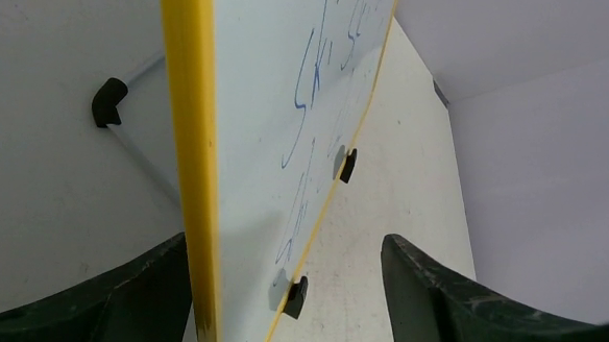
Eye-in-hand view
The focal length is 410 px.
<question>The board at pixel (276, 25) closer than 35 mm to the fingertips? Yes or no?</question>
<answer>no</answer>
